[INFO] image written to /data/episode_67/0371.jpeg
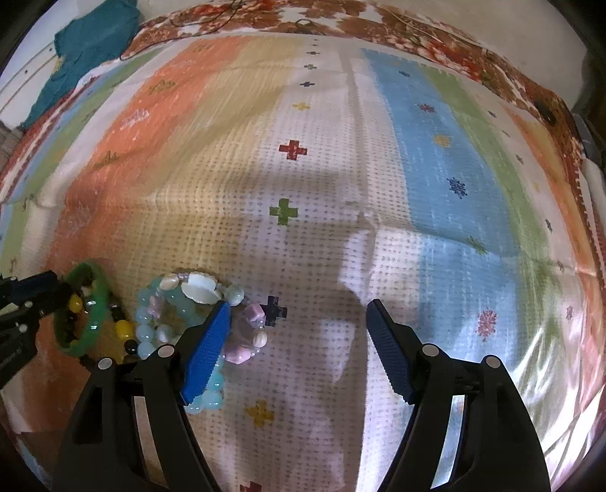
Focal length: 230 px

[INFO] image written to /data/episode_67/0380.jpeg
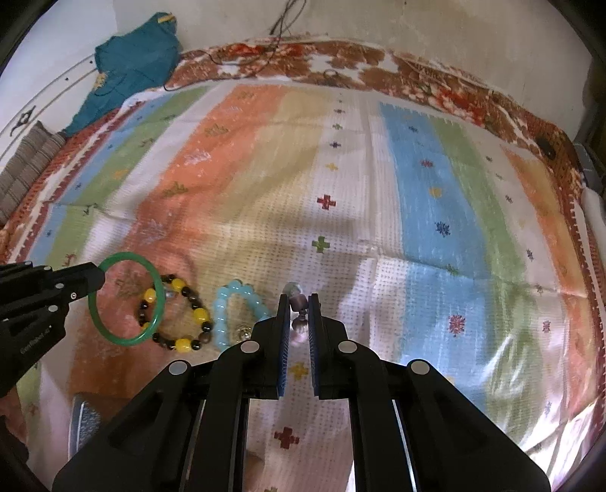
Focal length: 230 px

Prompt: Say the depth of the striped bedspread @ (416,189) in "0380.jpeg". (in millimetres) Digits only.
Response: 265

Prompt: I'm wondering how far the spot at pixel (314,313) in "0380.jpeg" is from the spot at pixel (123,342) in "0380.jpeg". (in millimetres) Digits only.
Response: 163

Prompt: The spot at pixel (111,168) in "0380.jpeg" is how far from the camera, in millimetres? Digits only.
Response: 286

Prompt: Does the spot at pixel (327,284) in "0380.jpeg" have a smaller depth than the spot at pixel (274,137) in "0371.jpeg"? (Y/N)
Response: N

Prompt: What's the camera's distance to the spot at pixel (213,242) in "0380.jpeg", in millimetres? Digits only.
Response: 220

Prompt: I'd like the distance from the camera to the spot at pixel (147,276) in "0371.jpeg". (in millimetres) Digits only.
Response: 120

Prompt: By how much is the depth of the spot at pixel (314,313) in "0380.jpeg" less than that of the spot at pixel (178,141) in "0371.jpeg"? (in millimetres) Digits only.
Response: 61

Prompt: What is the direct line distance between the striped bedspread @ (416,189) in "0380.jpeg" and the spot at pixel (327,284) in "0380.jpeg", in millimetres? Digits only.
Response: 176

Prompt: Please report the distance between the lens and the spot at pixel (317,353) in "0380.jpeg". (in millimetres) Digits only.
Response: 78

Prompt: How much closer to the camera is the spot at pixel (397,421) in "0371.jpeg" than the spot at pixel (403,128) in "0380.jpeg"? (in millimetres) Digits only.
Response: 258

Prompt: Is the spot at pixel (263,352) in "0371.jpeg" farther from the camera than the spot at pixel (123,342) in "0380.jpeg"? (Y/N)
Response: N

